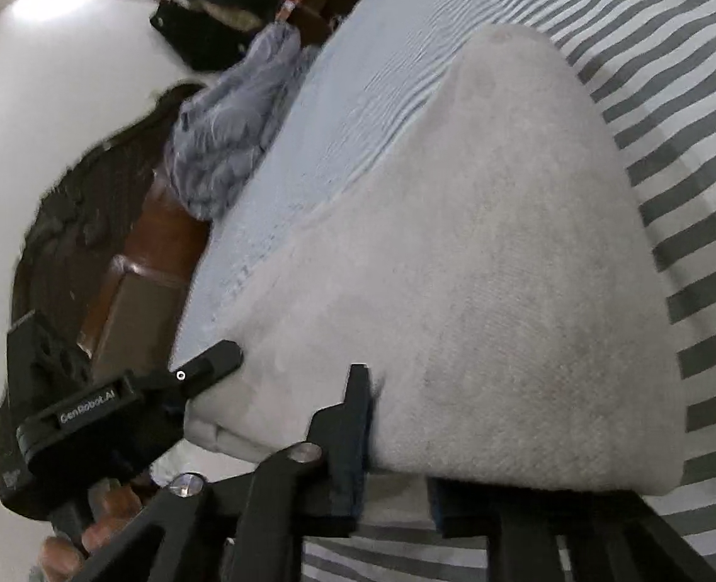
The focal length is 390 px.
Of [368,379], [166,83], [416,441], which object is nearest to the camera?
[416,441]

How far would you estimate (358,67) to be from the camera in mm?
501

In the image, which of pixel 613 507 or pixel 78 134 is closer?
pixel 613 507

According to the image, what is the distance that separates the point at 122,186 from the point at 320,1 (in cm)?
223.8

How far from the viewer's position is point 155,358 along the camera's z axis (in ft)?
4.066

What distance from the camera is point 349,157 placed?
12.95 inches

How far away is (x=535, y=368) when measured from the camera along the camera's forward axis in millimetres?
67

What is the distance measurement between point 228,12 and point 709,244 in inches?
106.47

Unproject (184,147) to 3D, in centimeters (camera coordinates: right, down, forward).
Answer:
(-58.1, -46.4, 112.4)

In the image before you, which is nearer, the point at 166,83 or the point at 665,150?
the point at 665,150

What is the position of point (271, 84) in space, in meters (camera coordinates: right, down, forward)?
(-0.311, -0.709, 1.176)

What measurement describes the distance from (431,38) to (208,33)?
2416 mm

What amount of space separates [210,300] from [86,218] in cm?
105.6

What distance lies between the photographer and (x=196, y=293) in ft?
3.866

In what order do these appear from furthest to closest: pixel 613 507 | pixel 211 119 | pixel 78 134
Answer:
pixel 78 134 → pixel 211 119 → pixel 613 507

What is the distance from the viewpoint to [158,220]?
145.5 cm

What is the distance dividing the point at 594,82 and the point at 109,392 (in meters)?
0.263

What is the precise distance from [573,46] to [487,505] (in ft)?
0.618

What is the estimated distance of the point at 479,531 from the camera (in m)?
0.061

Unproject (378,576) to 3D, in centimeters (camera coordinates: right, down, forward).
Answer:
(0.7, 14.5, 15.7)

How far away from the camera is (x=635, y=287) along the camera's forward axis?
0.225 ft

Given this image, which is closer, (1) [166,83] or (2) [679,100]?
(2) [679,100]

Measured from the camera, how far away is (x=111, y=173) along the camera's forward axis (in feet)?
4.805
